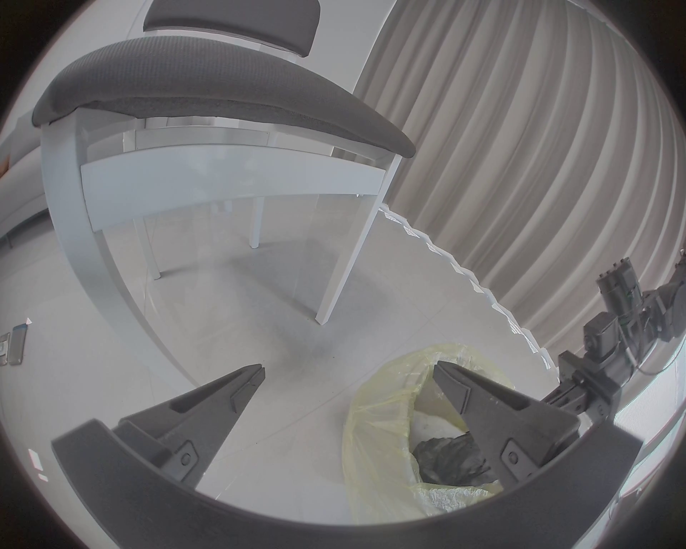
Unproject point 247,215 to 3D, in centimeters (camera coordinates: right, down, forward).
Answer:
(-43.7, -27.4, 76.5)

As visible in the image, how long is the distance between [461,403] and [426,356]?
0.164m

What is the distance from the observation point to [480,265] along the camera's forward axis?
104.4 cm

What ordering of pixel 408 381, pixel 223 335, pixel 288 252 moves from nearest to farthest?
pixel 408 381 < pixel 223 335 < pixel 288 252

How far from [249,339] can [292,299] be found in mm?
168

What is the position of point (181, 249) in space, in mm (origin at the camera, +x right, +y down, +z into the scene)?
(-540, -88, 495)

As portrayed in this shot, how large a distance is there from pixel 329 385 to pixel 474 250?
1166mm

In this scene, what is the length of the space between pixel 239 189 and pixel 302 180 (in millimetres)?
59

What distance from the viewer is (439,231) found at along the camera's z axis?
118.3cm

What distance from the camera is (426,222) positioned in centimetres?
126.7

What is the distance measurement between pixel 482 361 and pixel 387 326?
1.094ft

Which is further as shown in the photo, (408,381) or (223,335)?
(223,335)

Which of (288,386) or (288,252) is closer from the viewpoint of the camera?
(288,386)

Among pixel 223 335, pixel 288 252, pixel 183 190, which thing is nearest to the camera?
pixel 183 190

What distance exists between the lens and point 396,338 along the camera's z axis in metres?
0.536

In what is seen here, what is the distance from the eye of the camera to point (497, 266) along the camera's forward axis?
926 mm

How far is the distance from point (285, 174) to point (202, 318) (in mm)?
424

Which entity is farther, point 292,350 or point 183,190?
point 292,350

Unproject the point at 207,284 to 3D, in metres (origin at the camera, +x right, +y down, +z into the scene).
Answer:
(-0.381, 0.025, 0.448)

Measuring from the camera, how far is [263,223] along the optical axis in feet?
2.496

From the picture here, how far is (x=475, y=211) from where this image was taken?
39.52 inches

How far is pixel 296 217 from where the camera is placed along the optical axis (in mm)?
892

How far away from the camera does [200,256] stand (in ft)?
1.665
